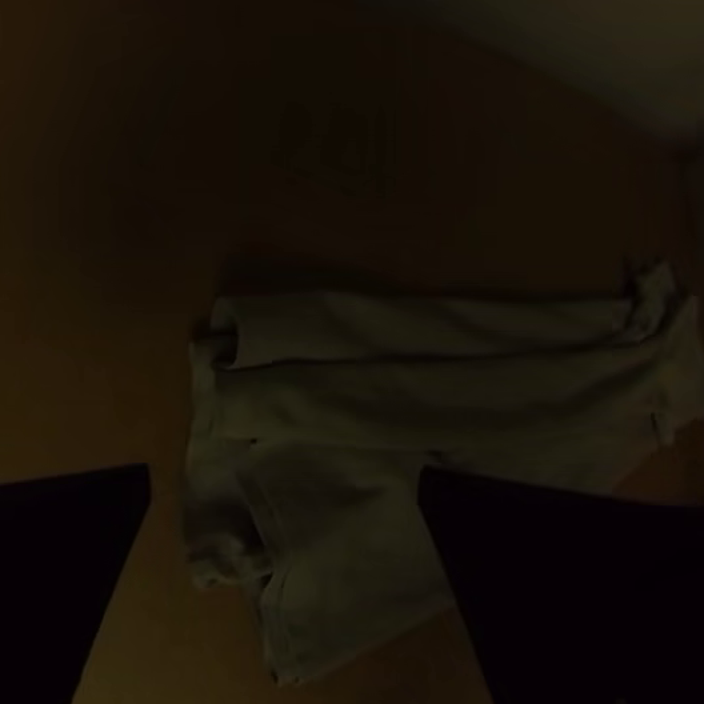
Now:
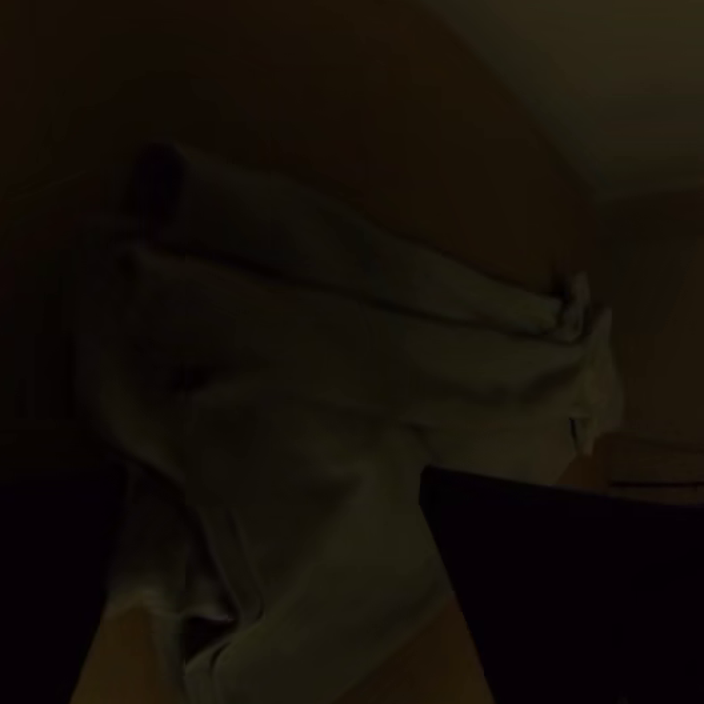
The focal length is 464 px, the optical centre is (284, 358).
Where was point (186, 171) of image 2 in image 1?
[249, 299]
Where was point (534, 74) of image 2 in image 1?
[593, 71]
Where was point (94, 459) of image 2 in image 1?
[208, 475]
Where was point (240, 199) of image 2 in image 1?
[287, 311]
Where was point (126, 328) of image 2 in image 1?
[222, 404]
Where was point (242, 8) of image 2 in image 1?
[277, 143]
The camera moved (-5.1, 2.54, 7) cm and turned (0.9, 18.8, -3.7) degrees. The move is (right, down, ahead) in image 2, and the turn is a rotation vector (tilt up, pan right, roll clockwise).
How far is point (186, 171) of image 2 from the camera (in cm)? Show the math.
Same point in image 1: (249, 299)
Lens distortion: too large to triangulate
Depth by eye ≈ 11.7 cm
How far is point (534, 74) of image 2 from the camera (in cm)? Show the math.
Same point in image 1: (593, 71)
Lens distortion: too large to triangulate
Depth by eye ≈ 41.9 cm
